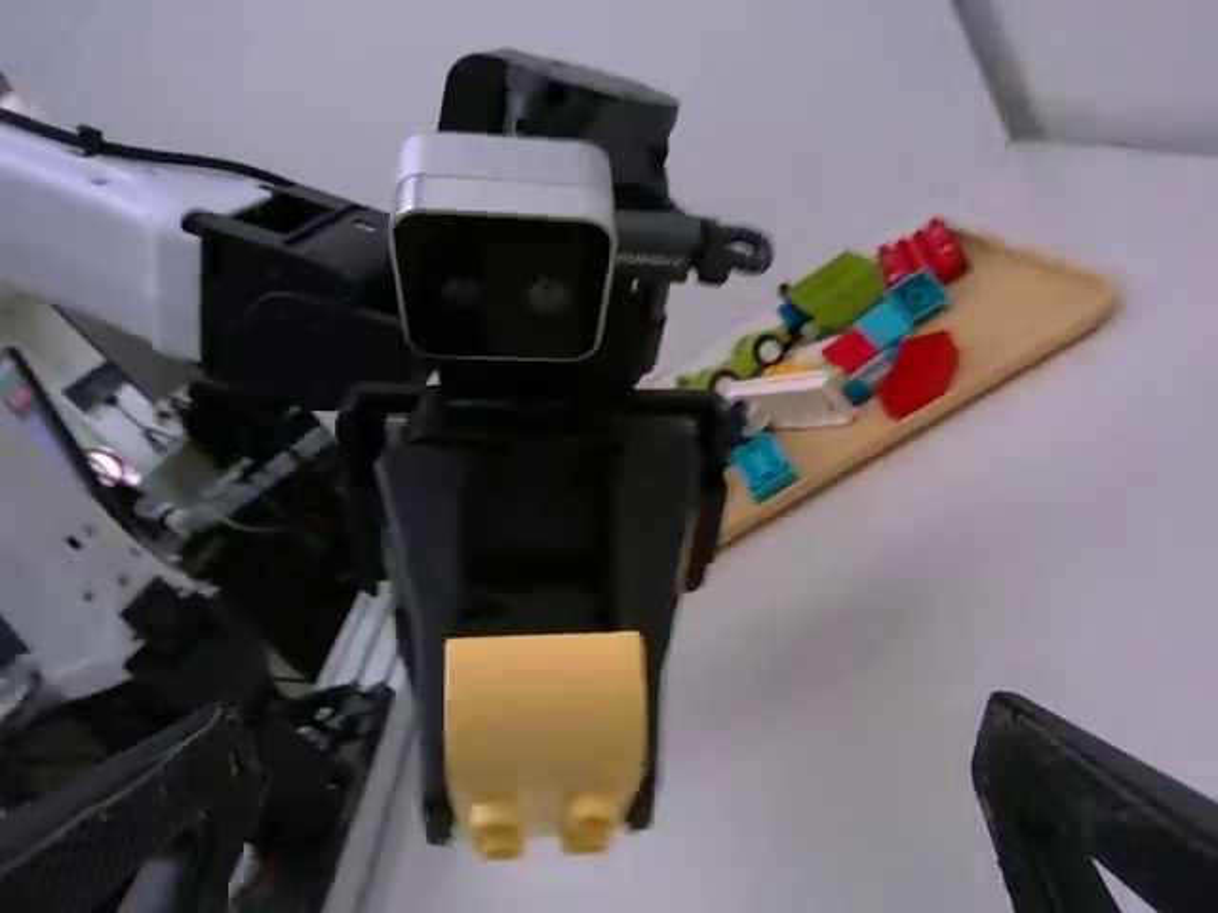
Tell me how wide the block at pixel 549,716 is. Approximately 3.2 centimetres
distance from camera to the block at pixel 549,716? Approximately 11.7 centimetres
